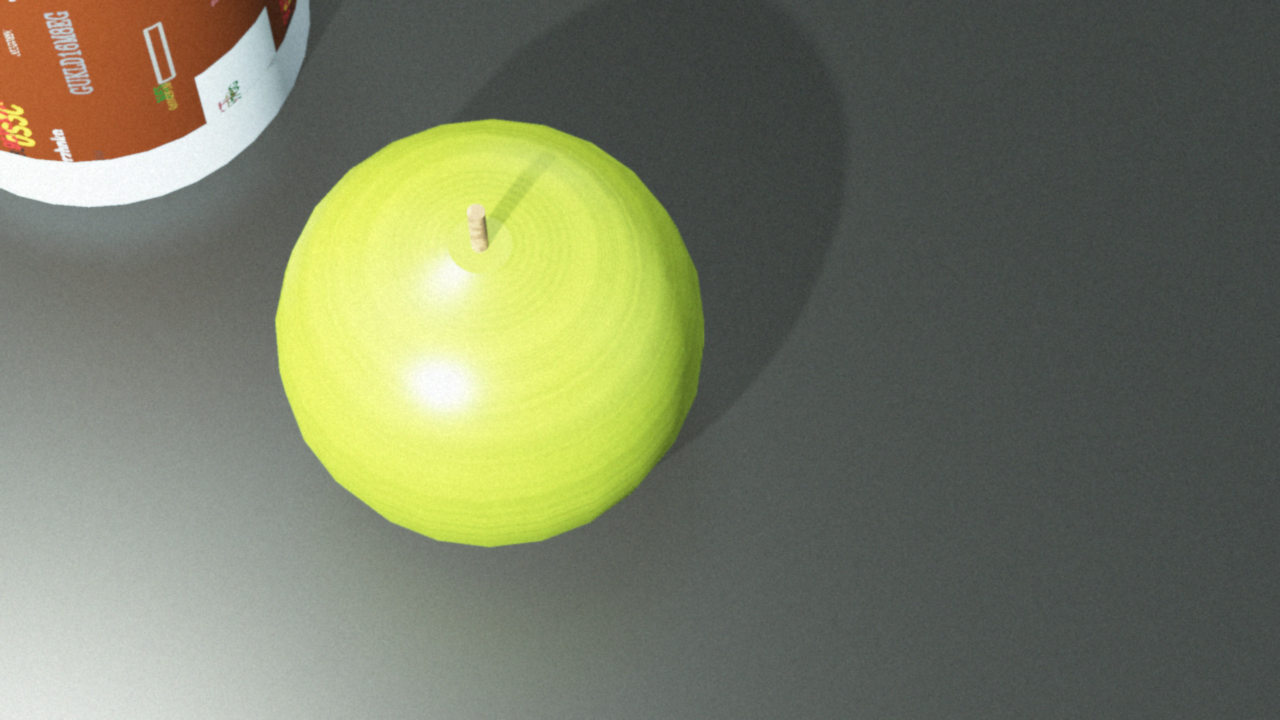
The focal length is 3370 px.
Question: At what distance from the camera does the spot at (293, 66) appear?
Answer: approximately 54.6 cm

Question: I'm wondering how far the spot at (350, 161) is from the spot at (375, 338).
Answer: approximately 7.8 cm

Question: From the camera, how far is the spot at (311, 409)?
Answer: approximately 48.3 cm

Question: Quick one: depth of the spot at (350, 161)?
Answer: approximately 54.3 cm

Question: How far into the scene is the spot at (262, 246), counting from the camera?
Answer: approximately 53.7 cm

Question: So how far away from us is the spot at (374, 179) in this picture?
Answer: approximately 48.3 cm

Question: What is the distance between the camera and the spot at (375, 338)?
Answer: approximately 47.1 cm

